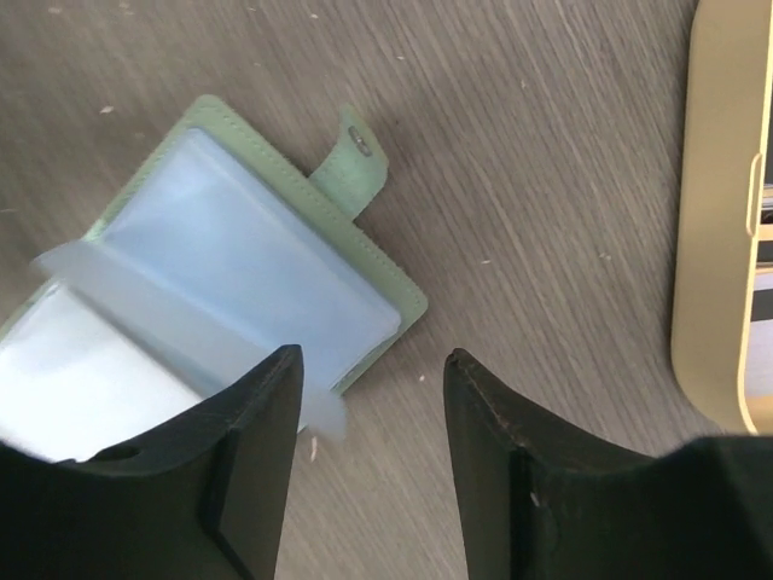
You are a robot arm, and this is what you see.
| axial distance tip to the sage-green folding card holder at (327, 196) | 6.7 centimeters |
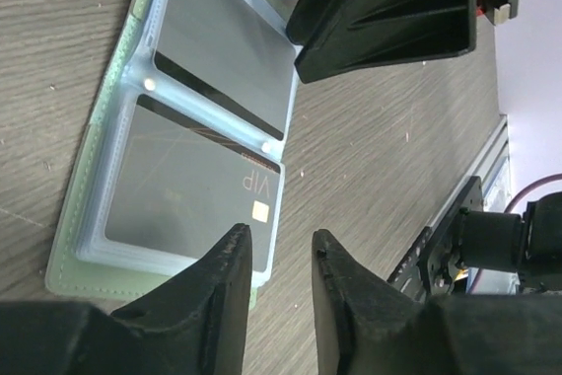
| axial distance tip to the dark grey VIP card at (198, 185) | 2.8 centimeters |
